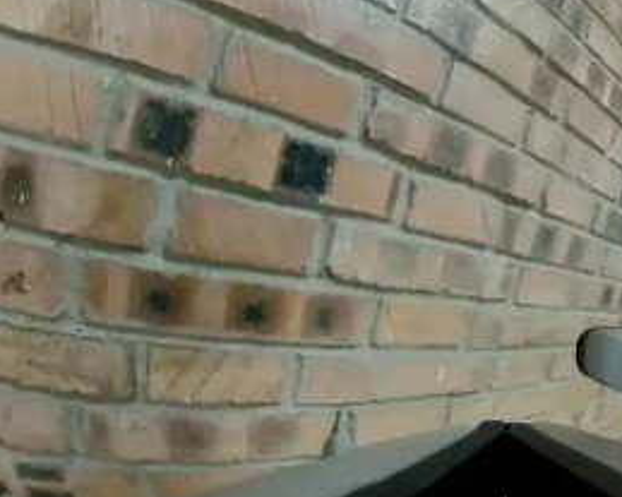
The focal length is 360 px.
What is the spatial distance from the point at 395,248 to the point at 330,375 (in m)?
0.13

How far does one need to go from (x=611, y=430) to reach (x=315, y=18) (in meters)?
0.89

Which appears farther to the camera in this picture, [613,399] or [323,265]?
[613,399]

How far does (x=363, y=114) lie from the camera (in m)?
0.31

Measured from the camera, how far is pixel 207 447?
12.99 inches

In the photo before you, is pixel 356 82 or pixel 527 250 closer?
pixel 356 82

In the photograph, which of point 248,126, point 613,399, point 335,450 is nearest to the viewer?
point 248,126

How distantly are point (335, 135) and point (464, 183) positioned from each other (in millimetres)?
139

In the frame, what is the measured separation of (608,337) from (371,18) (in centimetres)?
30.7

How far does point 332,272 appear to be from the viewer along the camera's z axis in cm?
32.7

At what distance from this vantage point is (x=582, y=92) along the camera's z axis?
355 millimetres

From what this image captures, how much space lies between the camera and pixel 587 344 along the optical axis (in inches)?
4.20

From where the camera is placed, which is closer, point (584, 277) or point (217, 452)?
point (217, 452)

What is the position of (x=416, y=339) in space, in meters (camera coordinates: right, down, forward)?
(0.103, 0.095, 0.364)

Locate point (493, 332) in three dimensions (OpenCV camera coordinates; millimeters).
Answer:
(208, 104, 391)

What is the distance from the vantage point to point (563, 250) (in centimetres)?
39.7

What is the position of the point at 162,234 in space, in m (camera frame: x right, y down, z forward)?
(-0.110, -0.010, 0.292)

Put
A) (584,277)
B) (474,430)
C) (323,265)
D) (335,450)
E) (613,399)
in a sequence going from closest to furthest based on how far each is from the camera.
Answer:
(474,430), (323,265), (335,450), (584,277), (613,399)

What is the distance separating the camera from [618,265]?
17.38 inches

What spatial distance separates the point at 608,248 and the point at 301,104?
1.591 ft

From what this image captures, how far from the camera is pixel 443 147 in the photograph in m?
0.33

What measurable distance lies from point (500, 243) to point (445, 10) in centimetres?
25.5

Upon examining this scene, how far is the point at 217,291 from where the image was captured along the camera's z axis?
0.31m
